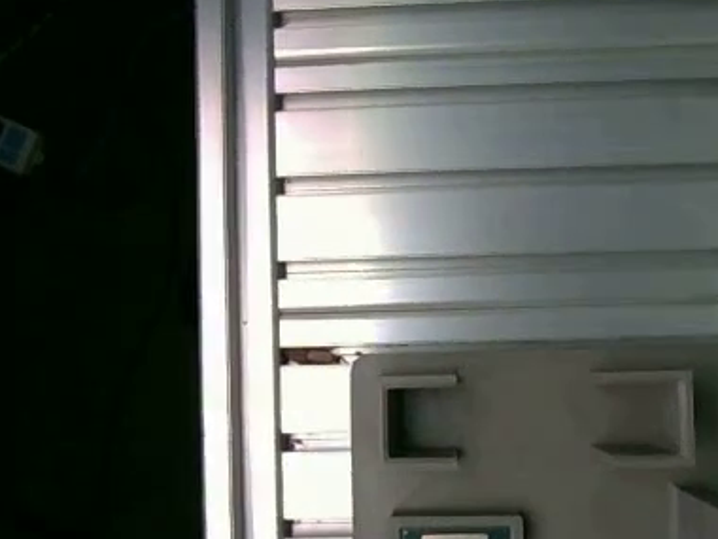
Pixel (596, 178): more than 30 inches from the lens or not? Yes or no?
no

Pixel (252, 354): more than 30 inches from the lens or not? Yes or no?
no

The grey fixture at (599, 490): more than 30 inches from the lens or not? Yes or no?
no

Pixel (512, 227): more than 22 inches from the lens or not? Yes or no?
no

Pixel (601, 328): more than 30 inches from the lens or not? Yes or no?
no

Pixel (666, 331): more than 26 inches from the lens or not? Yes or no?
no

